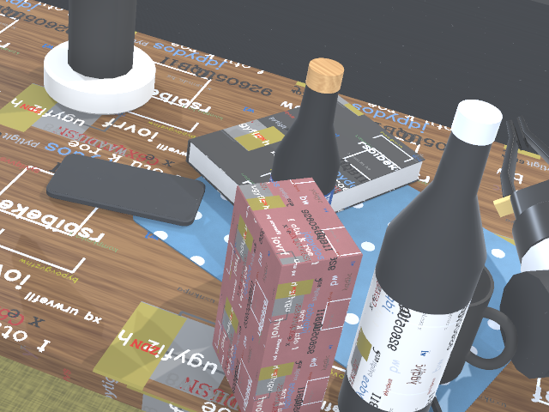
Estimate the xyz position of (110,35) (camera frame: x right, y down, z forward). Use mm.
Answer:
(-188, -195, 1057)

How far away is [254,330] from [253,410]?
0.073m

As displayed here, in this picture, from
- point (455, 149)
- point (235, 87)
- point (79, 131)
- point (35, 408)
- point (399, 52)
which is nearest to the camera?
point (455, 149)

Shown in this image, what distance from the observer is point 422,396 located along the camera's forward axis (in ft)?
2.406

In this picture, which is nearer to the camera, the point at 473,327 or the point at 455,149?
the point at 455,149

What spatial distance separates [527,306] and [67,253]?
16.96 inches

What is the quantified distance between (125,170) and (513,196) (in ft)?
1.331

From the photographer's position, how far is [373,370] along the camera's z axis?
723 mm

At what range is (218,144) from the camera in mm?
1021

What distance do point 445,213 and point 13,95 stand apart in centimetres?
63.9

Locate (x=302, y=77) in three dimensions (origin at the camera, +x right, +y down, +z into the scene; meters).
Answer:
(0.043, -0.196, 1.407)

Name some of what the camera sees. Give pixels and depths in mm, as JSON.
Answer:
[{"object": "box", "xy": [283, 295], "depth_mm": 670}, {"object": "bottle", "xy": [424, 278], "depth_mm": 655}]

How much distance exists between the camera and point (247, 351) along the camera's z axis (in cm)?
73.7

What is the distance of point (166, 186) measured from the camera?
0.983m

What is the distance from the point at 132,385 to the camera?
776 millimetres

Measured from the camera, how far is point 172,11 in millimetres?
1419

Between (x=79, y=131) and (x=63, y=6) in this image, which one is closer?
(x=79, y=131)

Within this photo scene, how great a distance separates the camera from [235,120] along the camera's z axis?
3.691 feet
